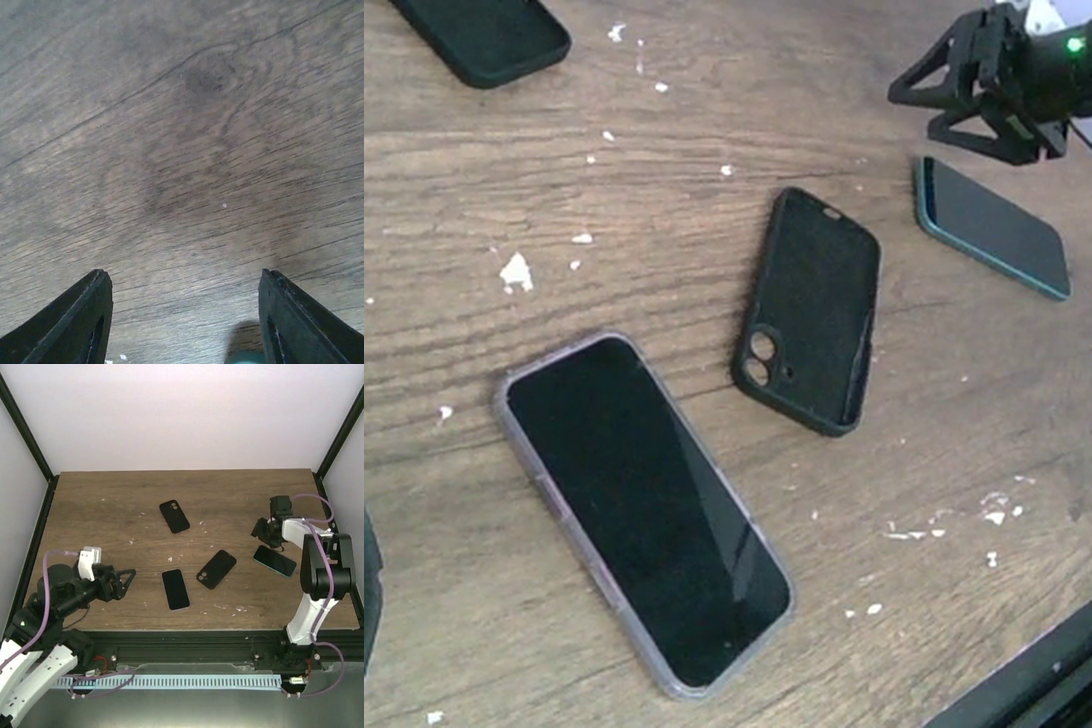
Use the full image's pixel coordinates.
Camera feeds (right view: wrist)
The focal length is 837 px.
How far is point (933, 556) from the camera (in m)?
0.434
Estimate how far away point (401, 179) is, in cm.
38.4
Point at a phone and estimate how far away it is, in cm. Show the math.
Position in the image: (639, 510)
Edge pixels: (554, 354), (742, 663)
Apparent size = sqrt((742 - 554)^2 + (663 - 354)^2) = 362 px
Actual size: about 15.1 cm
Distance from the camera = focal length * actual size / apparent size = 837 * 15.1 / 362 = 34.9 cm
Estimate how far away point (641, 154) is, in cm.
47.6
